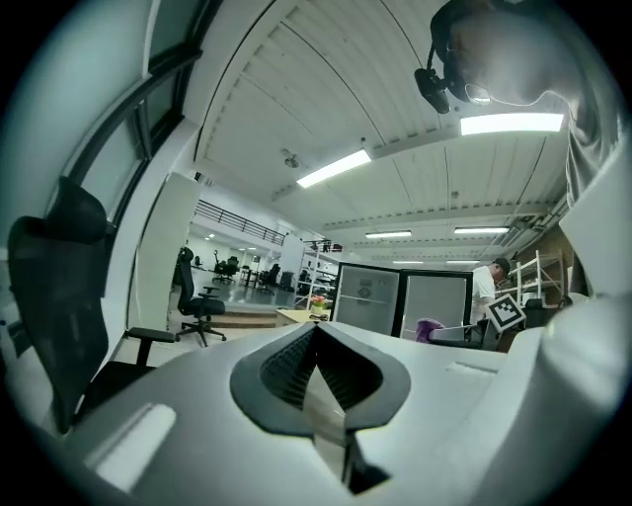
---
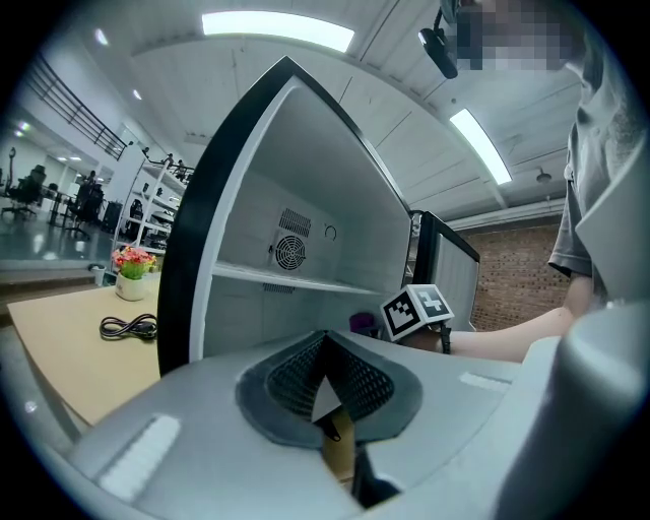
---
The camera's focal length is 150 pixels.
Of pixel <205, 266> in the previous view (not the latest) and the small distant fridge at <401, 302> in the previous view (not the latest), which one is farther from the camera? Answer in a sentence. In terms of distance to the camera, between the small distant fridge at <401, 302> in the previous view (not the latest) and pixel <205, 266> in the previous view (not the latest) the larger belongs to pixel <205, 266> in the previous view (not the latest).
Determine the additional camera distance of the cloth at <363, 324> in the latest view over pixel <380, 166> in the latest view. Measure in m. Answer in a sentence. Measured from the camera, the cloth at <363, 324> in the latest view sits behind pixel <380, 166> in the latest view by 0.1 meters.
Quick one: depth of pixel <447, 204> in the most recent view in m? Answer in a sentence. The image puts pixel <447, 204> in the most recent view at a depth of 2.5 meters.
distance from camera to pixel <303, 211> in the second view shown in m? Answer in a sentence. Pixel <303, 211> in the second view shown lies at roughly 0.4 meters from the camera.
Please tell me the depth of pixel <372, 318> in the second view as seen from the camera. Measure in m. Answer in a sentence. Along the camera's viewing axis, pixel <372, 318> in the second view is 0.4 meters out.
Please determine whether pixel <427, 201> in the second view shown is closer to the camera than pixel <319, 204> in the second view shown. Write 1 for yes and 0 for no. 0
